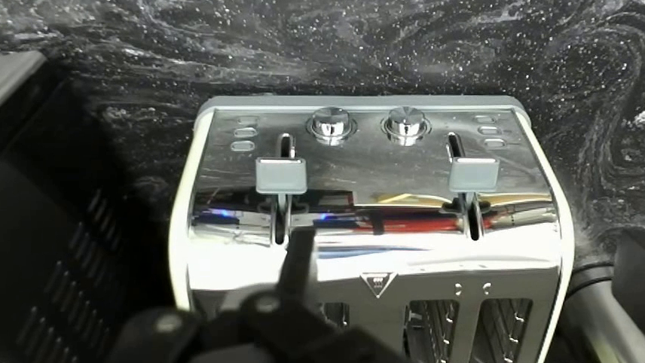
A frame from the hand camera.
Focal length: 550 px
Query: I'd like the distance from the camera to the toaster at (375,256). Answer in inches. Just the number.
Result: 13.0
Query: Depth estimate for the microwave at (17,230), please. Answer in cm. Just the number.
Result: 36.0
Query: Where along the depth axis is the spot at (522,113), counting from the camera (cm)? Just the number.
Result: 44.0
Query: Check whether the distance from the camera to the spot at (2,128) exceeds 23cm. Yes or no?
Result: yes
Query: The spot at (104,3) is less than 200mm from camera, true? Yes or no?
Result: no
